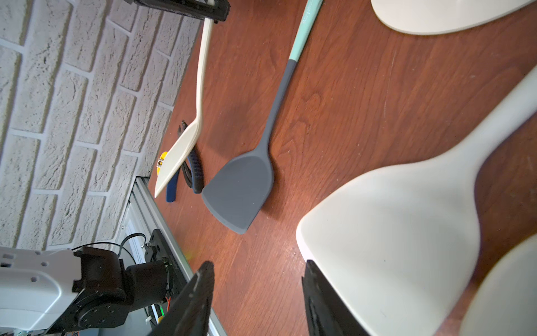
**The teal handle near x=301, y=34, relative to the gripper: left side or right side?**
right

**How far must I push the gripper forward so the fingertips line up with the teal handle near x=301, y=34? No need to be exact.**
21 cm

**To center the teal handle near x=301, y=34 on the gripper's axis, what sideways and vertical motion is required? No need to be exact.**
right by 5 cm, up by 12 cm

